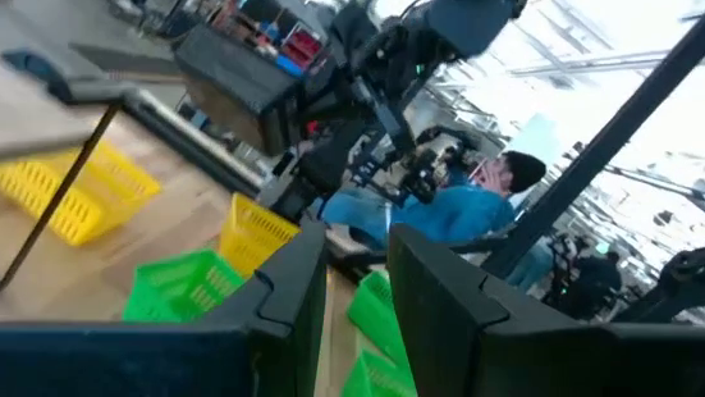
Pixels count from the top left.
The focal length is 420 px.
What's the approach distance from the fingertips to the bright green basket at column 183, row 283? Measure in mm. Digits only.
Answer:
253
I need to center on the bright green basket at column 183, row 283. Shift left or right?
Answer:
left
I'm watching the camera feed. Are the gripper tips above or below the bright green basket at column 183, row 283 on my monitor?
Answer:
above
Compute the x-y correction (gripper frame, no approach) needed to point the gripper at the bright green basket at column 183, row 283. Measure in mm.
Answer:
155 to the left and 193 down
